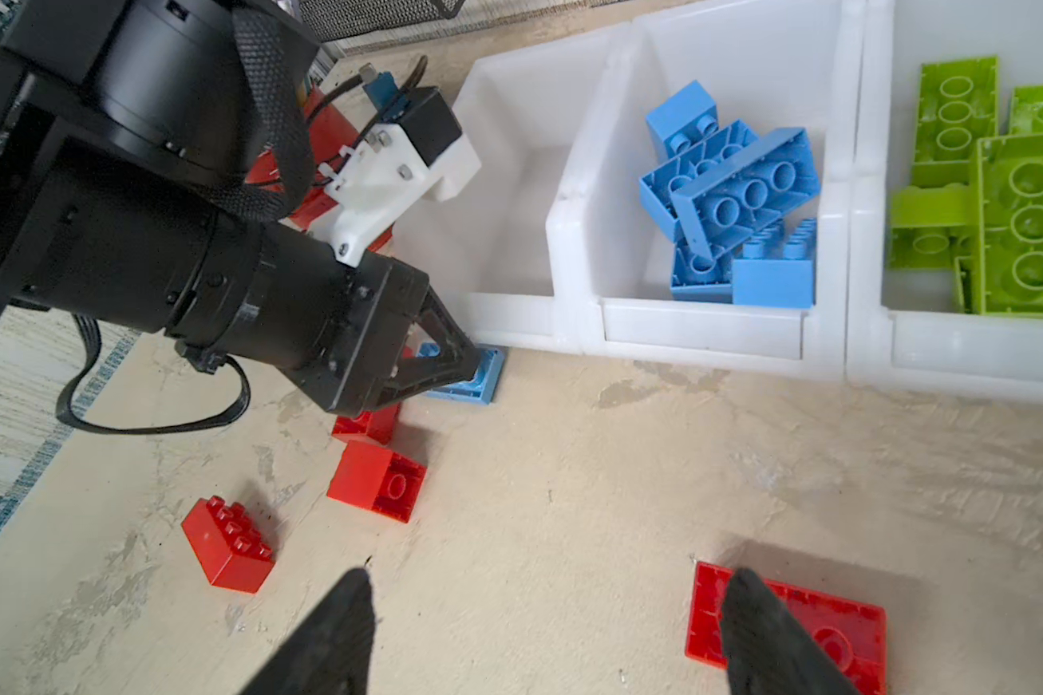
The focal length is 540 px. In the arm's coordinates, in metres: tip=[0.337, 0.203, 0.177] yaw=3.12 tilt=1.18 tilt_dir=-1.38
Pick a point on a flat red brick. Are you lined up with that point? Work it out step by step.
Flat red brick: pixel (827, 622)
Going straight down, the gripper lands at: (729, 681)
Offset right in the picture ≈ 0.041 m
Offset up in the picture ≈ 0.013 m
Picture right, in the arm's axes = (cos(yaw), sin(yaw)) = (cos(3.12), sin(3.12)) = (-1.000, 0.022)
Picture up, in the arm's axes = (-sin(yaw), cos(yaw)) = (-0.022, -1.000)
Move = offset right × picture right + offset up × picture up = 0.041 × (-1.000, 0.022) + 0.013 × (-0.022, -1.000) = (-0.041, -0.012) m
New position = tip + move = (0.337, 0.203) + (-0.041, -0.012) = (0.296, 0.191) m
Distance to move = √((-0.041)² + (-0.012)²) = 0.043 m
Lined up (within 0.02 m)? 0.043 ≥ 0.02, so no
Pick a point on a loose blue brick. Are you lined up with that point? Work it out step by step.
Loose blue brick: pixel (464, 381)
Going straight down, the gripper lands at: (729, 681)
Offset right in the picture ≈ -0.112 m
Offset up in the picture ≈ 0.134 m
Picture right, in the arm's axes = (cos(yaw), sin(yaw)) = (cos(3.12), sin(3.12)) = (-1.000, 0.022)
Picture up, in the arm's axes = (-sin(yaw), cos(yaw)) = (-0.022, -1.000)
Move = offset right × picture right + offset up × picture up = -0.112 × (-1.000, 0.022) + 0.134 × (-0.022, -1.000) = (0.109, -0.136) m
New position = tip + move = (0.337, 0.203) + (0.109, -0.136) = (0.446, 0.067) m
Distance to move = √(0.109² + (-0.136)²) = 0.174 m
Lined up (within 0.02 m)? 0.174 ≥ 0.02, so no
